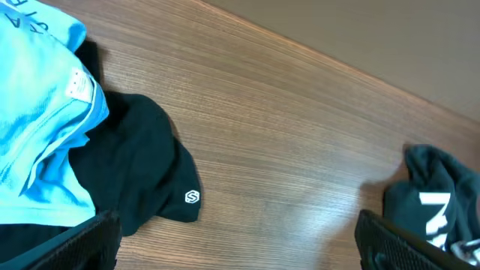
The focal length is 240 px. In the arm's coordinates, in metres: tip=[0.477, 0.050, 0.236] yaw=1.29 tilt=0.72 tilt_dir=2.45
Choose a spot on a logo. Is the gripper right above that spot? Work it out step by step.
Logo: pixel (192, 195)
Spot straight below the gripper: (178, 194)
Gap right in the picture ≈ 0.018 m
Gap up in the picture ≈ -0.001 m
Picture right, in the arm's axes = (cos(yaw), sin(yaw)) = (cos(1.29), sin(1.29)) = (0.277, 0.961)
Picture up, in the arm's axes = (-sin(yaw), cos(yaw)) = (-0.961, 0.277)
Move = gap right × picture right + gap up × picture up = 0.018 × (0.277, 0.961) + (-0.001) × (-0.961, 0.277) = (0.006, 0.017) m
New position = tip + move = (0.477, 0.050) + (0.006, 0.017) = (0.483, 0.067) m
Length of the move = √(0.006² + 0.017²) = 0.018 m
Lined up (within 0.02 m)? 0.018 < 0.02, so yes
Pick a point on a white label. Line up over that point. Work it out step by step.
White label: pixel (79, 91)
Spot straight below the gripper: (178, 194)
Gap right in the picture ≈ -0.104 m
Gap up in the picture ≈ 0.098 m
Picture right, in the arm's axes = (cos(yaw), sin(yaw)) = (cos(1.29), sin(1.29)) = (0.277, 0.961)
Picture up, in the arm's axes = (-sin(yaw), cos(yaw)) = (-0.961, 0.277)
Move = gap right × picture right + gap up × picture up = -0.104 × (0.277, 0.961) + 0.098 × (-0.961, 0.277) = (-0.123, -0.073) m
New position = tip + move = (0.477, 0.050) + (-0.123, -0.073) = (0.354, -0.023) m
Length of the move = √((-0.123)² + (-0.073)²) = 0.143 m
Lined up already (within 0.02 m)? 0.143 ≥ 0.02, so no
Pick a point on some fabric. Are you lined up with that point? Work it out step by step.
Fabric: pixel (52, 100)
Spot straight below the gripper: (178, 194)
Gap right in the picture ≈ -0.125 m
Gap up in the picture ≈ 0.086 m
Picture right, in the arm's axes = (cos(yaw), sin(yaw)) = (cos(1.29), sin(1.29)) = (0.277, 0.961)
Picture up, in the arm's axes = (-sin(yaw), cos(yaw)) = (-0.961, 0.277)
Move = gap right × picture right + gap up × picture up = -0.125 × (0.277, 0.961) + 0.086 × (-0.961, 0.277) = (-0.117, -0.096) m
New position = tip + move = (0.477, 0.050) + (-0.117, -0.096) = (0.360, -0.046) m
Length of the move = √((-0.117)² + (-0.096)²) = 0.151 m
Lined up (within 0.02 m)? 0.151 ≥ 0.02, so no
